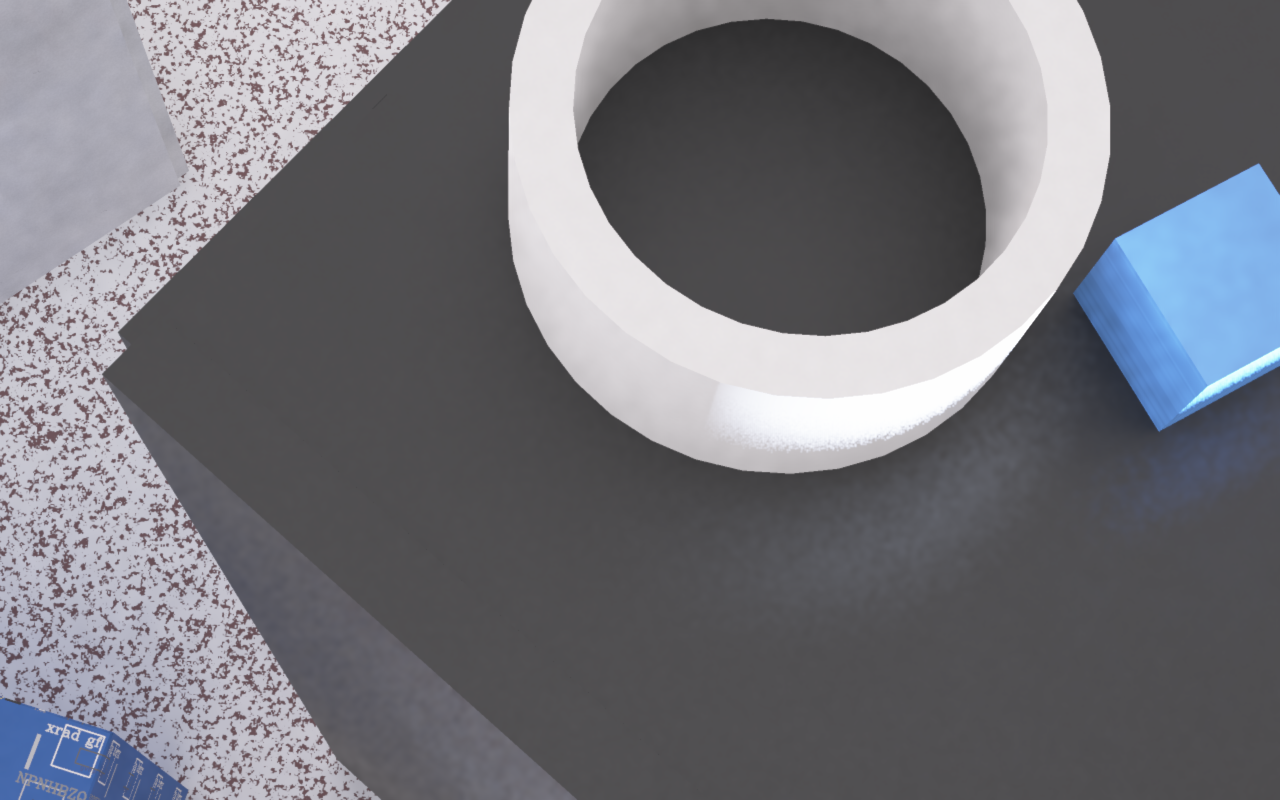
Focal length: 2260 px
the point at 417,684 or the point at 166,688 nearer to camera
=> the point at 417,684
What's the depth to the cube seen at 1193,297 in mm?
=> 375 mm
Checking: how far is the cube seen at 1193,297 from the point at 1257,606 in mm?
=> 57 mm
What is the distance between the camera and the point at 1257,606 in mm?
=> 391 mm
Depth difference? the point at 53,120 vs. the point at 648,377. Use mm.
=> 515 mm
Estimate the camera's range to the point at 873,751. Use mm.
=> 380 mm
Is the point at 419,600 less than 160 mm away from where the picture was taken? (Y/N)
=> N
